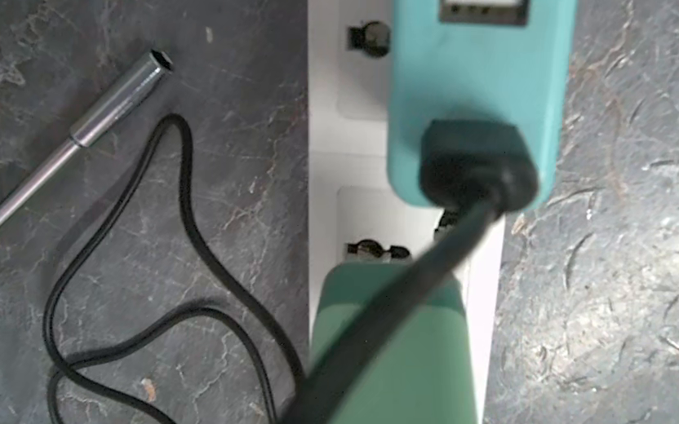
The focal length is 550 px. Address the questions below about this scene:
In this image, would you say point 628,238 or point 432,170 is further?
point 628,238

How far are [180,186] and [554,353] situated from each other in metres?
0.127

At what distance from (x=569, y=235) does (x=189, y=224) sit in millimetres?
116

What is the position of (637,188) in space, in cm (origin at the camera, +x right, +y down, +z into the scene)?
(8.6, -0.6, 14.9)

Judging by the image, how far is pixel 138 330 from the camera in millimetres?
195

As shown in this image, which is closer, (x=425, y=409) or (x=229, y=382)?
(x=425, y=409)

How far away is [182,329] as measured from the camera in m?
0.192

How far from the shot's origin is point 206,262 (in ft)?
0.591

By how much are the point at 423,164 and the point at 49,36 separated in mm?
136

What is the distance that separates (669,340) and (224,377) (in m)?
0.146

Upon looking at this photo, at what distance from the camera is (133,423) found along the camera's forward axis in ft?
0.687

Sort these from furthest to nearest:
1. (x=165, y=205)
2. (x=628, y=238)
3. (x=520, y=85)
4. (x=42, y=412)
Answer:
(x=42, y=412) → (x=165, y=205) → (x=628, y=238) → (x=520, y=85)

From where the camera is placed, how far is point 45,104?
173mm

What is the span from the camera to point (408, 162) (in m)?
0.082

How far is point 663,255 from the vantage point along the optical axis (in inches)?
6.08

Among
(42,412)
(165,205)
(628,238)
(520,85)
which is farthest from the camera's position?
(42,412)

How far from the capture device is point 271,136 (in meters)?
0.163

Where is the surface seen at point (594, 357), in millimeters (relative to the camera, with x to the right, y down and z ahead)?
(82, 43, 169)

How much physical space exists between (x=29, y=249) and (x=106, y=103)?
0.201 feet

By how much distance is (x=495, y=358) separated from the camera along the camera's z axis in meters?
0.175

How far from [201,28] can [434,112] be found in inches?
3.94

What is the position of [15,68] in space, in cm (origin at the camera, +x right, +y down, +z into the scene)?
(-9.5, -4.0, 17.0)
